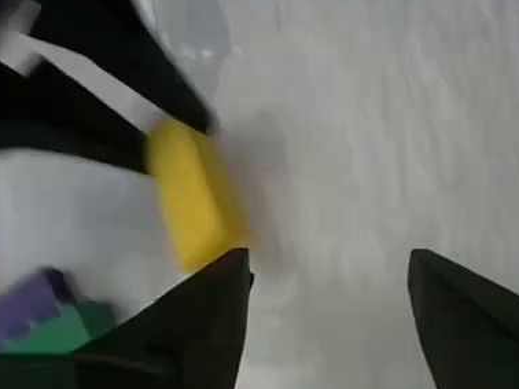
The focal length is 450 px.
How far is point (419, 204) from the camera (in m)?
0.23
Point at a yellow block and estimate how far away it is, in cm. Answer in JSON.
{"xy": [203, 216], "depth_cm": 15.1}
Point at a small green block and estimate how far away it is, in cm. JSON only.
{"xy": [56, 337], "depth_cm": 20.5}
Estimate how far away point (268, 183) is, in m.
0.24
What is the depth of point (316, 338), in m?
0.22
